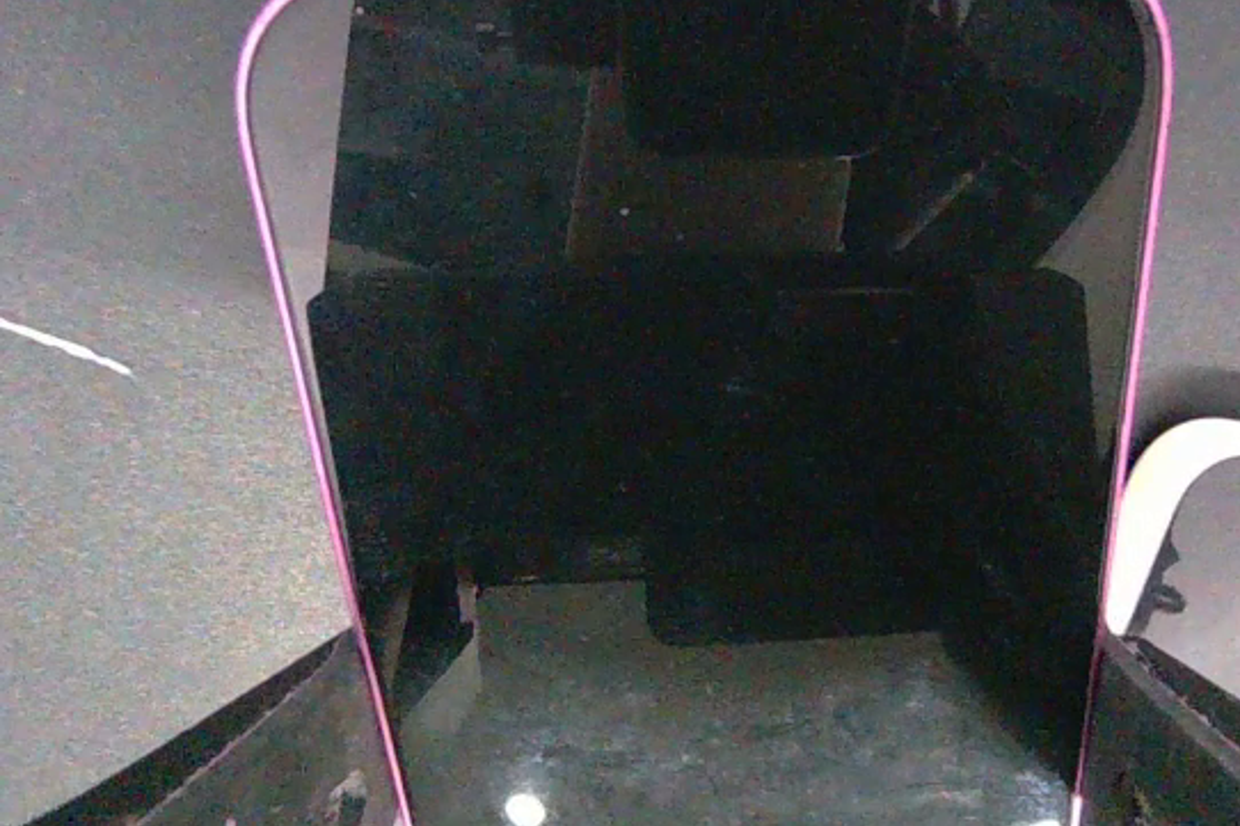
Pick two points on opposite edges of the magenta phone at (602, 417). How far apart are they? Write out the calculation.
Real size ≈ 7.2 cm
Edges: (305, 417), (1129, 417)
Size in pixels = 1129 - 305 = 824 px
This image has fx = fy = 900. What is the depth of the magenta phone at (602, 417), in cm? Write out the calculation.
Distance from the camera = focal length × real size / size in pixels = 900 × 7.2 / 824 = 7.9 cm
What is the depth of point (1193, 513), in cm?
15.8
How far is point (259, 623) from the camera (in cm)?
14.6
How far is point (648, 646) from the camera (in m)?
0.08
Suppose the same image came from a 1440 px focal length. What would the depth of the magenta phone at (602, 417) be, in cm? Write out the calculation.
Distance from the camera = focal length × real size / size in pixels = 1440 × 7.2 / 824 = 12.6 cm
